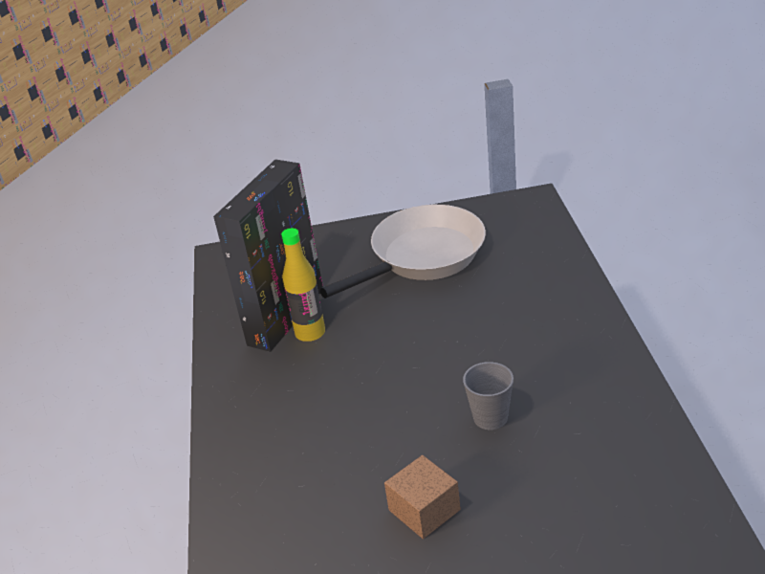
Q1. How far away from the viewer does the point at [750, 346] sit?
A1. About 2.70m.

Q2. How far are the box at [423, 496] and the point at [265, 521] from each other?
A2. About 0.26m.

Q3. Can you tell how far the point at [418, 213] is from the camera?
A3. About 2.11m.

Q4. How far into the scene is the pan at [420, 245], counting from the camera?
A4. About 2.06m.

